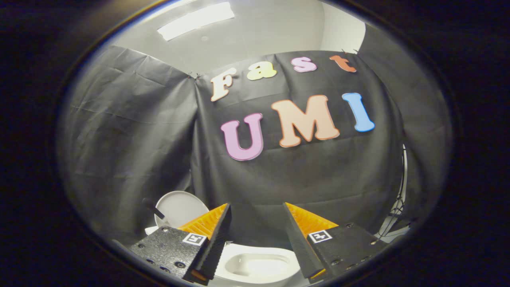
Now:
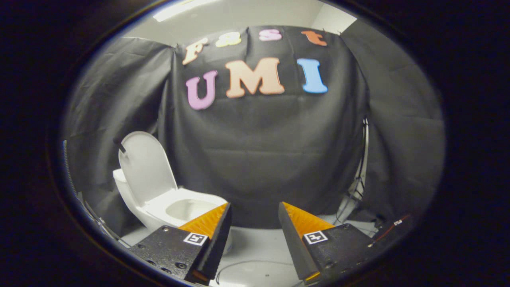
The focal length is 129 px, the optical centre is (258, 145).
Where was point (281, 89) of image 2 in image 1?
[336, 133]
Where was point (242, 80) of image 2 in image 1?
[295, 126]
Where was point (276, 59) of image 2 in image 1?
[324, 97]
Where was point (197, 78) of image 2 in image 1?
[236, 121]
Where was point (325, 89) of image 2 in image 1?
[372, 125]
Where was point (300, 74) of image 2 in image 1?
[349, 112]
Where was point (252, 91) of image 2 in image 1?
[308, 138]
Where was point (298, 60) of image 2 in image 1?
[343, 96]
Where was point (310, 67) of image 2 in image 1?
[354, 101]
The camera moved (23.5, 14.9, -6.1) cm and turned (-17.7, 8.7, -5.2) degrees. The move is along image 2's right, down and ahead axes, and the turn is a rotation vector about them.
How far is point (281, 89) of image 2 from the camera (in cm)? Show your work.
Match in image 1: (336, 133)
Lens distortion: too large to triangulate
Depth by eye: about 71.9 cm
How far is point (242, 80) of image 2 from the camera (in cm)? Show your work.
Match in image 1: (295, 126)
Lens distortion: too large to triangulate
Depth by eye: about 74.4 cm
